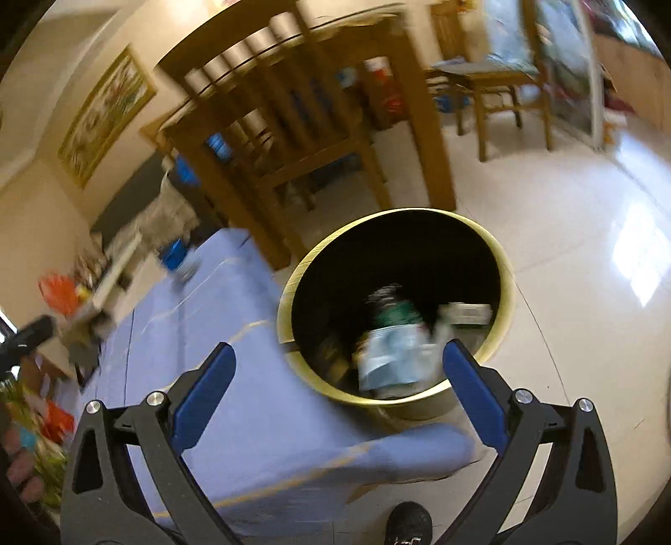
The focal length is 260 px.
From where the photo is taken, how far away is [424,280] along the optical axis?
0.36 m

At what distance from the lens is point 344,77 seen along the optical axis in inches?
52.90

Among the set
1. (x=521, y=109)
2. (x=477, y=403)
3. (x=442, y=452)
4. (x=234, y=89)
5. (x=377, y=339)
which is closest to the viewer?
(x=477, y=403)

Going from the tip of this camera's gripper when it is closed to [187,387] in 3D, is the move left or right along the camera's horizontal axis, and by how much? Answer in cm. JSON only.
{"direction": "left", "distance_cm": 5.3}

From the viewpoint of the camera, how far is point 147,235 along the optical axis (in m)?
1.57

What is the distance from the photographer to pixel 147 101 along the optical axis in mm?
1511

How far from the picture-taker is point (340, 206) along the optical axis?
1.24 meters

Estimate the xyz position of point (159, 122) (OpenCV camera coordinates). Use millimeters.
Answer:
(-980, -808, 980)

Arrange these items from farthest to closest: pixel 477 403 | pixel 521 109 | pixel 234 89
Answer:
pixel 521 109 → pixel 234 89 → pixel 477 403

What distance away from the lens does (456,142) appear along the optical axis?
123.4cm

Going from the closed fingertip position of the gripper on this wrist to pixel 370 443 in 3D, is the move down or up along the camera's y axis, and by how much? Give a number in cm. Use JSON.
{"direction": "down", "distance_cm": 9.9}

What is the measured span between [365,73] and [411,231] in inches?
70.19

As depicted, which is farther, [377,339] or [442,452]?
[377,339]

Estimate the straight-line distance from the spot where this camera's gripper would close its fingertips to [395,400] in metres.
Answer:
0.09

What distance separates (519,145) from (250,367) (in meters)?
1.51

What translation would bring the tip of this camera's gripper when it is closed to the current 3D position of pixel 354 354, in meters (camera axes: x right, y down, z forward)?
(0.022, 0.093, 0.254)

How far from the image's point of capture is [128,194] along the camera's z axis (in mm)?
1945

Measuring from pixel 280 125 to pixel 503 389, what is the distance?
773mm

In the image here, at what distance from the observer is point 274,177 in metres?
0.75

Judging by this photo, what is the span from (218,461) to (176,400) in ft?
0.52

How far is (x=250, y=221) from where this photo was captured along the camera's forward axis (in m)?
0.91

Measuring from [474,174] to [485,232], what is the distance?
96.7 cm

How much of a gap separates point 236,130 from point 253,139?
0.08 meters

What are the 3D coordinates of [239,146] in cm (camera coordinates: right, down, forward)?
(-30.1, -37.7, 67.7)

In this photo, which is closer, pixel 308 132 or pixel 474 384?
pixel 474 384

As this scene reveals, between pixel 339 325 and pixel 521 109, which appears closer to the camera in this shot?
pixel 339 325

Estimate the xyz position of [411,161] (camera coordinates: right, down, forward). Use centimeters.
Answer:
(39.5, -59.2, 127.9)
